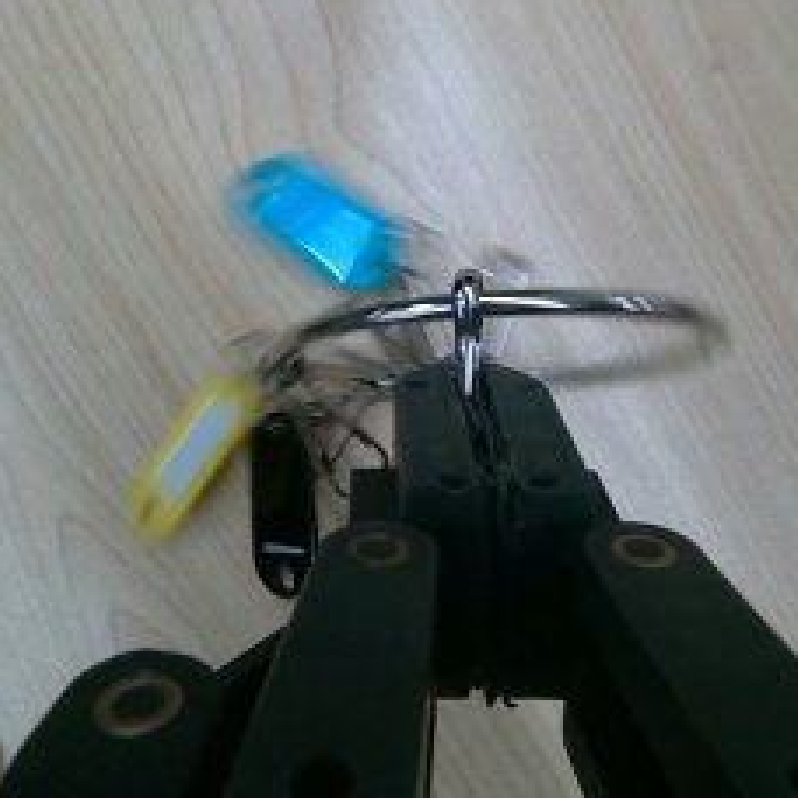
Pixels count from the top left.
| length estimate for the black tag at <281, 498> | 0.05 m. |
| the blue tag at <323, 229> width estimate | 0.02 m. |
| true distance the blue tag at <323, 229> to the yellow tag at <190, 460> | 0.07 m. |
| the blue tag at <323, 229> measured length | 0.05 m. |
